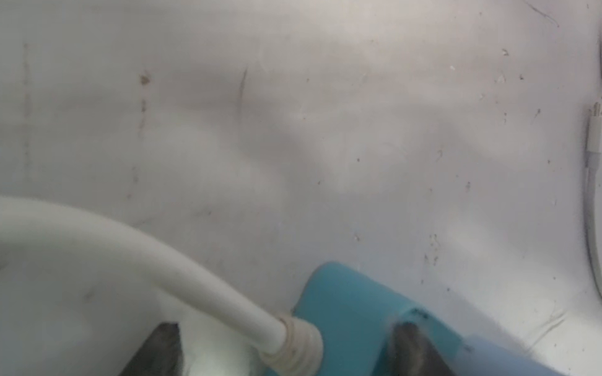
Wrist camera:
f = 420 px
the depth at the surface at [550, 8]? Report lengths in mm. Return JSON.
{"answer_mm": 189}
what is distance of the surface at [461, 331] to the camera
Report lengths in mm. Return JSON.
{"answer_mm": 174}
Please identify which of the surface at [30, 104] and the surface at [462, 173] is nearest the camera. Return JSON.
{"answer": "surface at [30, 104]"}
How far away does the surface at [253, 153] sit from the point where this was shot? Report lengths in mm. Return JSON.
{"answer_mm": 111}
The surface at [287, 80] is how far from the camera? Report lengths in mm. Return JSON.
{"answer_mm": 113}
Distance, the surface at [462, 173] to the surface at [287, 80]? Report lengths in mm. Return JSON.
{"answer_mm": 86}
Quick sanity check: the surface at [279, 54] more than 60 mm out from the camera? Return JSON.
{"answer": true}
